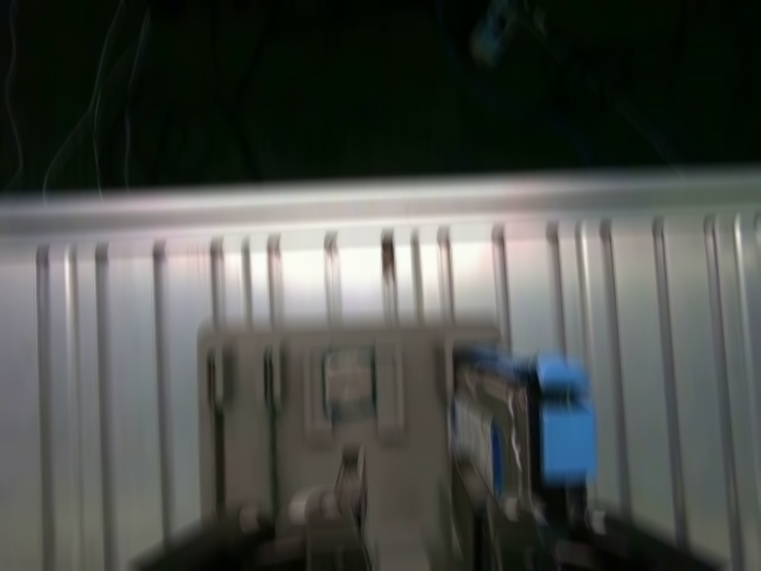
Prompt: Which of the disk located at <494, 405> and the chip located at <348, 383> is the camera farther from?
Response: chip

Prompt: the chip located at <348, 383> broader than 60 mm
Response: no

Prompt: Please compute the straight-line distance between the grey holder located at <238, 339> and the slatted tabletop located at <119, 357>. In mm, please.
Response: 84

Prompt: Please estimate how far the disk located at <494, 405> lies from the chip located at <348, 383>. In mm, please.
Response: 123

